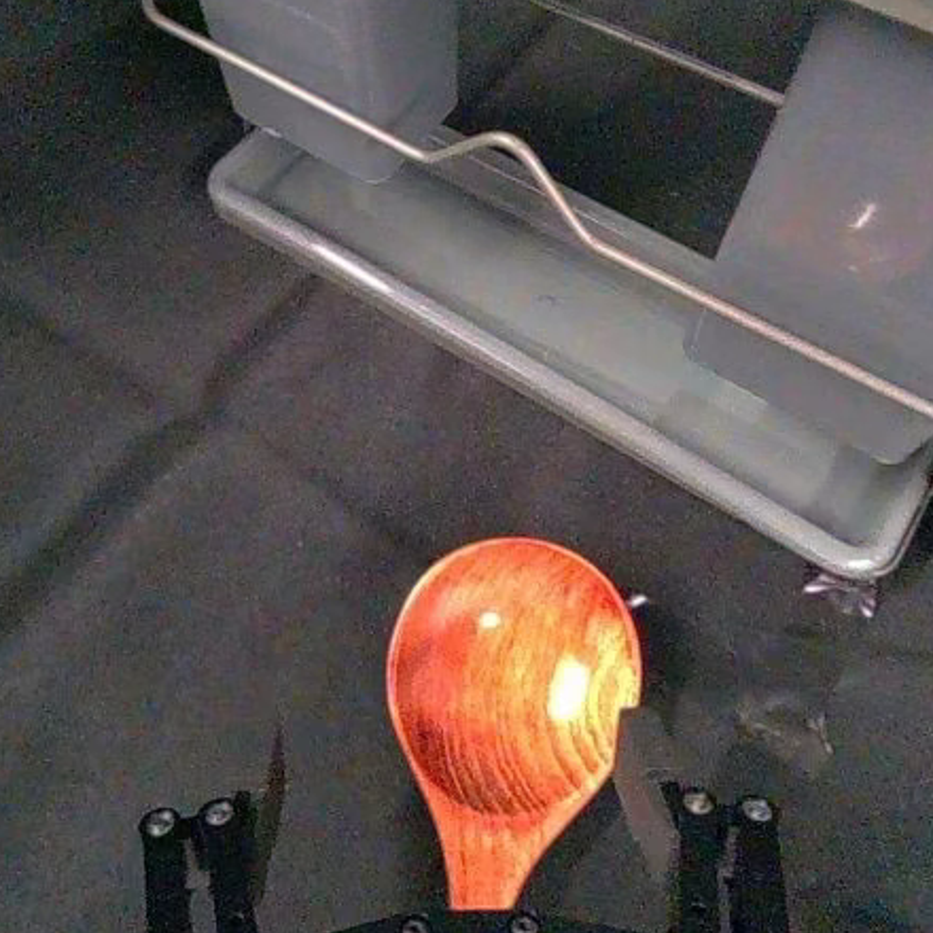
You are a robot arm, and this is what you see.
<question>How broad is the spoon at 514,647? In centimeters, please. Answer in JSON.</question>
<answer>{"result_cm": 5.9}</answer>
